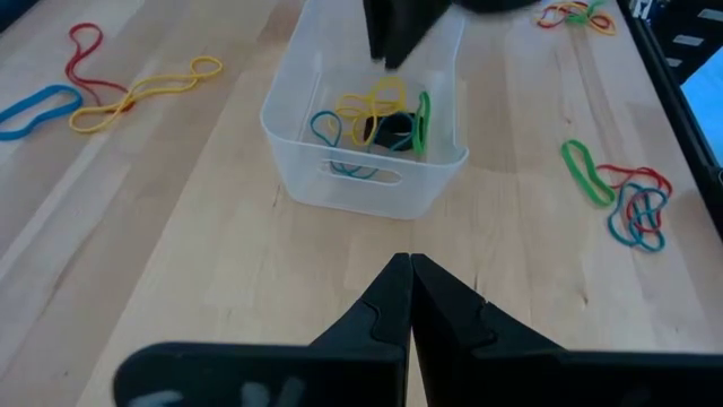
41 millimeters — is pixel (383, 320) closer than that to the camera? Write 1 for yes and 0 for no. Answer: 0
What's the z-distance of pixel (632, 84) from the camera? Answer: 437 millimeters
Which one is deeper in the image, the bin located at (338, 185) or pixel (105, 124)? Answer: Pixel (105, 124)
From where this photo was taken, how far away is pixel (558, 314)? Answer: 269 millimeters
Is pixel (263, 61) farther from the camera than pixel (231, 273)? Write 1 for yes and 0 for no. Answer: 1
